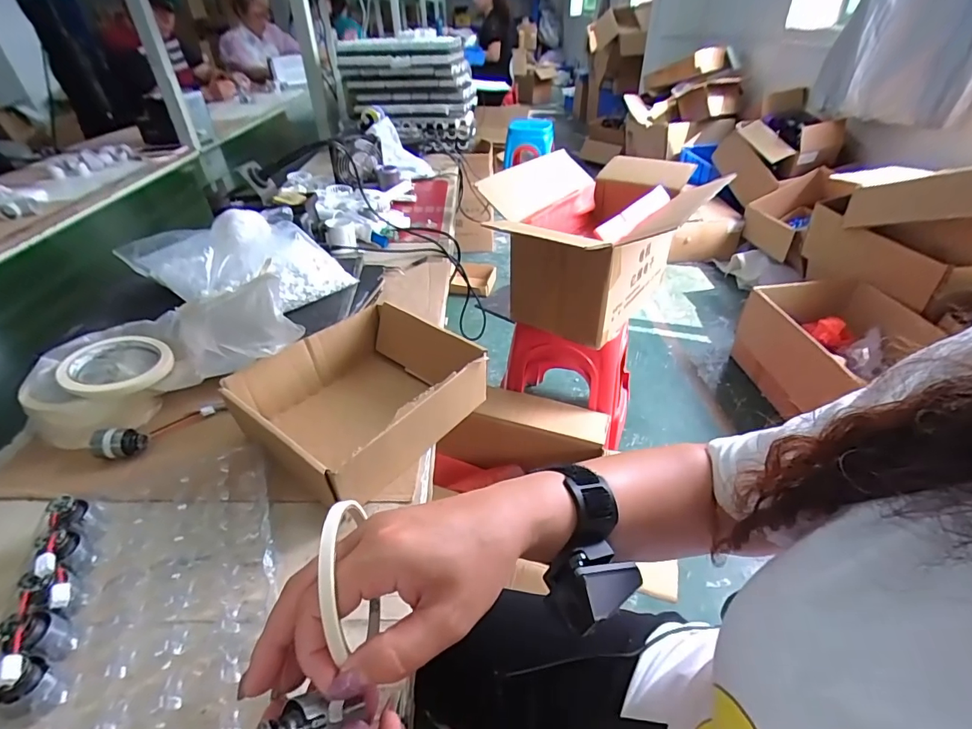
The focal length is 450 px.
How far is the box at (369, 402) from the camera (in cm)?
48.3
